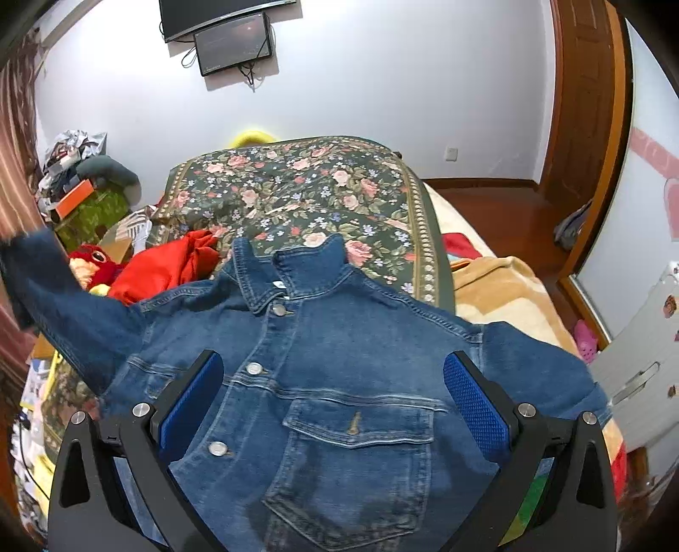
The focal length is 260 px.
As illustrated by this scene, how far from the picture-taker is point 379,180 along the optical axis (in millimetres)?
602

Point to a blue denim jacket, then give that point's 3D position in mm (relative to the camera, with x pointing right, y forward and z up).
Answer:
[339, 361], at (9, 275, -87)

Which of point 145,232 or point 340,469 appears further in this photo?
point 145,232

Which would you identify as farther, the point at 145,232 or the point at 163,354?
the point at 145,232

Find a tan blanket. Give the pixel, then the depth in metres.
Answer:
[501,292], 0.320 metres

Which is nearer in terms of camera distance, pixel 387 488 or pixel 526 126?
pixel 387 488

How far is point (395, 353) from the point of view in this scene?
0.279 m

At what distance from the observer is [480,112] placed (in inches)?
48.58

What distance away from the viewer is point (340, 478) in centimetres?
15.8

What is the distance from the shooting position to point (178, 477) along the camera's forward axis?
13.9cm

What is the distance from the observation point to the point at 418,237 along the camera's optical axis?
18.12 inches

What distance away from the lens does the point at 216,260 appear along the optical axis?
0.490 m

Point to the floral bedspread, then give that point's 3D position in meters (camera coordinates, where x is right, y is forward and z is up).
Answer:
(296, 191), at (-0.081, 0.581, 0.210)

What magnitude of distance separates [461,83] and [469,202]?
0.793 m

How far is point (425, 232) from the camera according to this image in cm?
47.1

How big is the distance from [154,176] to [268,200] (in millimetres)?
1357

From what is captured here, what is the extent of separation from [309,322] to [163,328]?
0.238m

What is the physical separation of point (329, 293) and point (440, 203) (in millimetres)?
409

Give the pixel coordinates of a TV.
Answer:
(225, 7)

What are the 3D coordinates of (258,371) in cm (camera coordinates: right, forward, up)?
(-7.9, 26.4, -9.7)

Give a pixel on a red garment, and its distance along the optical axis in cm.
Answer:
(169, 263), 45.2 cm

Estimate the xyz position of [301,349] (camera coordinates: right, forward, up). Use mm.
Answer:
(-34, 295, -79)
